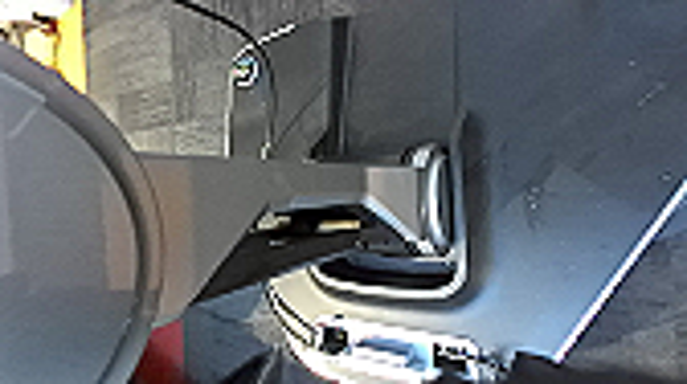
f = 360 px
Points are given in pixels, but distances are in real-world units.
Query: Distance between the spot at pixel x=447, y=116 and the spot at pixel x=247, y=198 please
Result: Approximately 358 mm.
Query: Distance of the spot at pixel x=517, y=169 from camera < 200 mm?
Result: No.
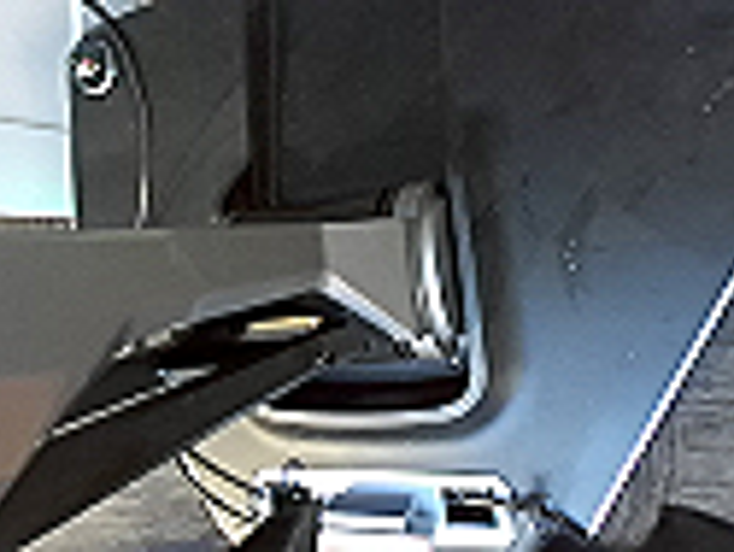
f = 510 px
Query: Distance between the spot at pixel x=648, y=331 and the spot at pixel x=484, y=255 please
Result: Approximately 128 mm.
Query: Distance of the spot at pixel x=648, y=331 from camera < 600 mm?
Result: Yes.
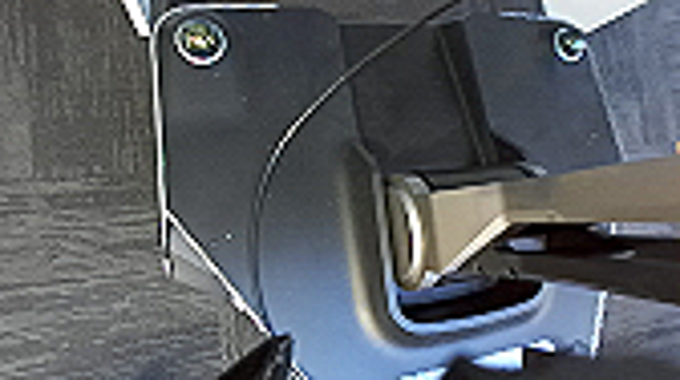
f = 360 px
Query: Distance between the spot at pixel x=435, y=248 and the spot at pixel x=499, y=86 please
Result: Approximately 321 mm.
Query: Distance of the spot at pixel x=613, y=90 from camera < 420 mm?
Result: No.
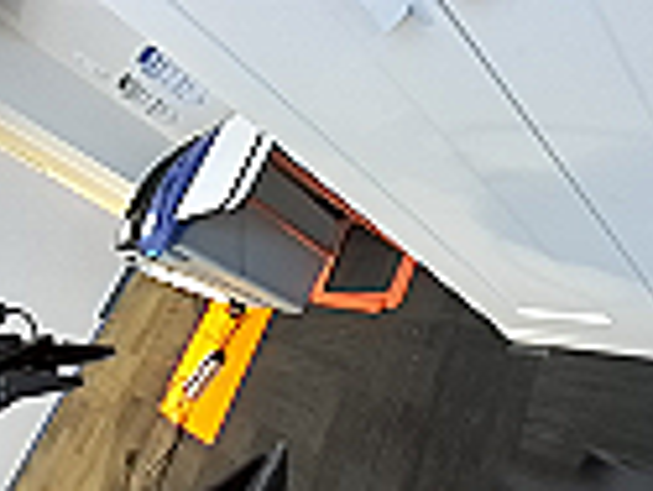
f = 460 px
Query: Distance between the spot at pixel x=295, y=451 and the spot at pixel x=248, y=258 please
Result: Approximately 666 mm.
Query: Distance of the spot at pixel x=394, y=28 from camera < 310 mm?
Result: No.
